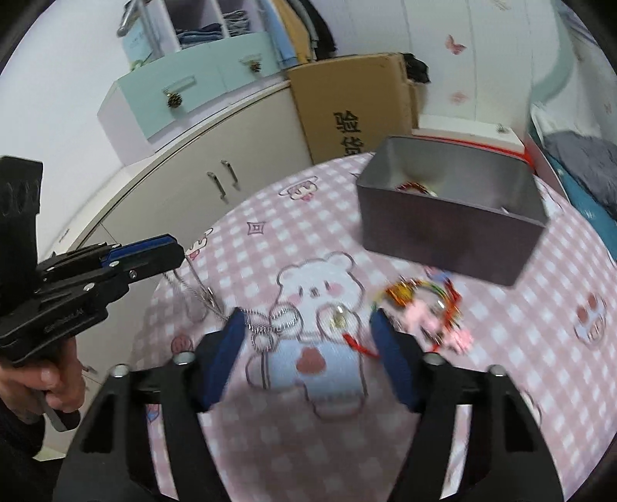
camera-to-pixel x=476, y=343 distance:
123 millimetres.
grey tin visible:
True.
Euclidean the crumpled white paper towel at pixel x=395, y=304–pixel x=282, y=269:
Crumpled white paper towel not found.
